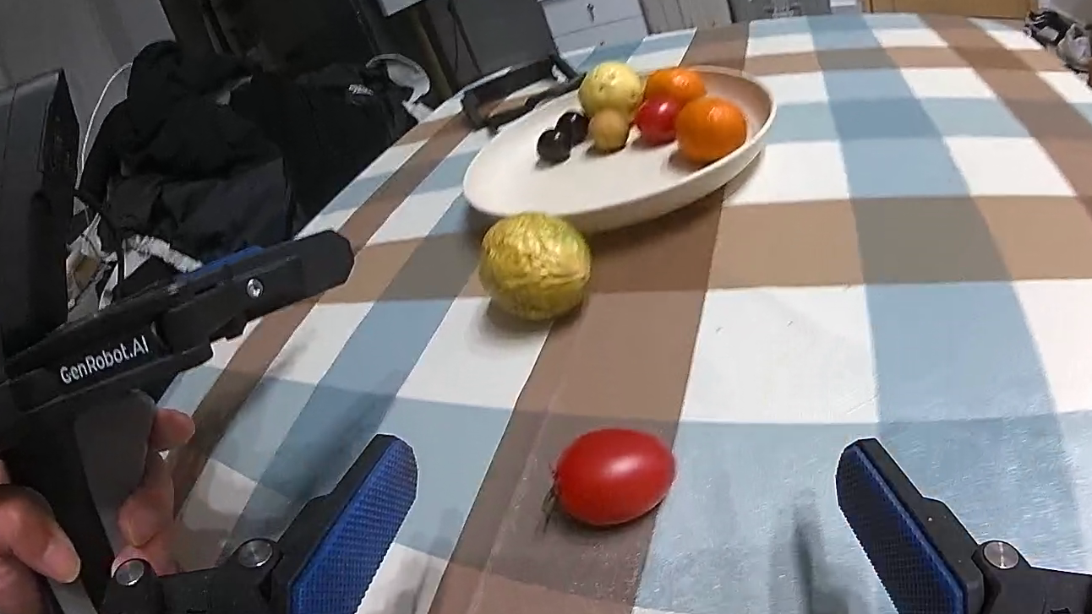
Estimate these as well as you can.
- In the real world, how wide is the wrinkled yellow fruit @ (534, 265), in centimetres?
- 4.9 centimetres.
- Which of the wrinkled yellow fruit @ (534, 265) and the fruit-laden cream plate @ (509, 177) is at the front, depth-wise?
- The wrinkled yellow fruit.
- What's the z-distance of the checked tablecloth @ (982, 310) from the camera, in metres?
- 0.172 metres.
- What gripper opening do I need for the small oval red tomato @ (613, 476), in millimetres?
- 37 millimetres.
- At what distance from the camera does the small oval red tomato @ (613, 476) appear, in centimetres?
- 14.6 centimetres.
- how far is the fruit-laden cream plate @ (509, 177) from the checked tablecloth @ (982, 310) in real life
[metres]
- 0.302 metres.
